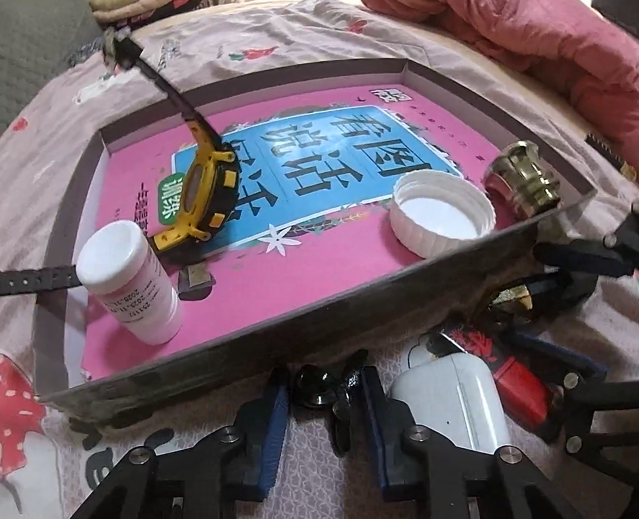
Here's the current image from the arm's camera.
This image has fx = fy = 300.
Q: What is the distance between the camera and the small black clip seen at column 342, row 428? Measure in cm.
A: ~9.6 cm.
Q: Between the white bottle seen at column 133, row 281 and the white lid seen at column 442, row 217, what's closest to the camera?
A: The white bottle.
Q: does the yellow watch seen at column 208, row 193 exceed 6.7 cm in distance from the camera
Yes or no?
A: Yes.
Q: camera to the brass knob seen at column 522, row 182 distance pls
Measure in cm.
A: ~12.8 cm.
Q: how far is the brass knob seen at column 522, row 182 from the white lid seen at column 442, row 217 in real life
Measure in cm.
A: ~5.1 cm.
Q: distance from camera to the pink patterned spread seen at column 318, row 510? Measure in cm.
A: ~7.8 cm.
